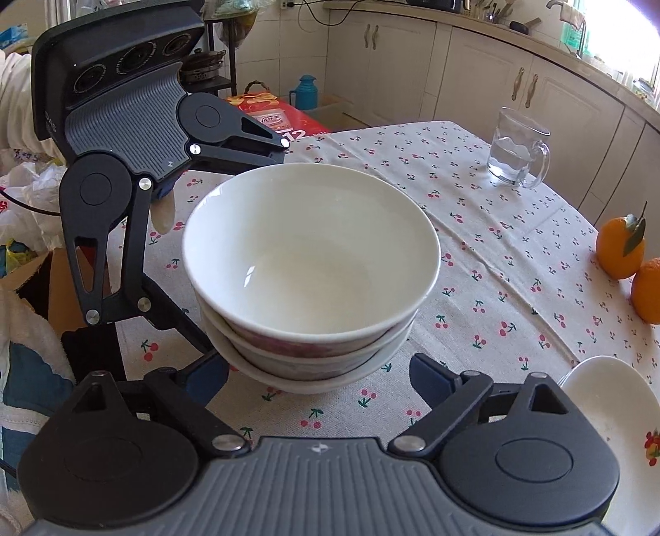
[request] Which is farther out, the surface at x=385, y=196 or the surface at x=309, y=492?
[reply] The surface at x=385, y=196.
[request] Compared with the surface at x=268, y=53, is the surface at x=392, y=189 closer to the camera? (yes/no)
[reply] Yes.
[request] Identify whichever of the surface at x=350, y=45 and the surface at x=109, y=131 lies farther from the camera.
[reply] The surface at x=350, y=45.
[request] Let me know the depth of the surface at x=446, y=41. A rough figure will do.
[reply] Roughly 89 centimeters.
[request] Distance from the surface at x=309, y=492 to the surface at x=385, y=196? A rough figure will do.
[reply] Roughly 13 centimeters.
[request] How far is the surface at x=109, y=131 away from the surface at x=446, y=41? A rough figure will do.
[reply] Roughly 135 centimeters.
